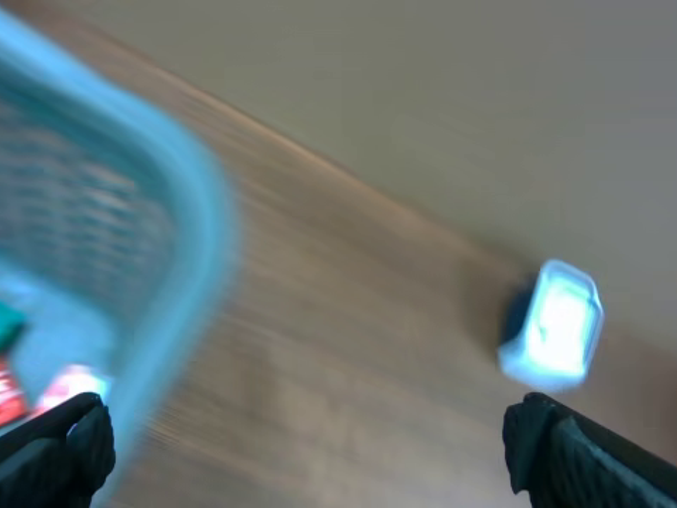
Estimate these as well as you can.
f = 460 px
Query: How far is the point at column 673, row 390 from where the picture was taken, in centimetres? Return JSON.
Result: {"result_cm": 68.9}
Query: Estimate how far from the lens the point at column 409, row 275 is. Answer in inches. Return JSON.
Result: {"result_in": 22.9}
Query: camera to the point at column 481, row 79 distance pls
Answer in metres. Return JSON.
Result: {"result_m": 0.452}
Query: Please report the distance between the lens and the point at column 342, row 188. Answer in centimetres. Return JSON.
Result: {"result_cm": 59.1}
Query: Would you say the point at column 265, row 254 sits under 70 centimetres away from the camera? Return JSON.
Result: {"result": true}
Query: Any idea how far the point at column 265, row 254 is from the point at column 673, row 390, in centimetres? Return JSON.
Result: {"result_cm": 63.1}
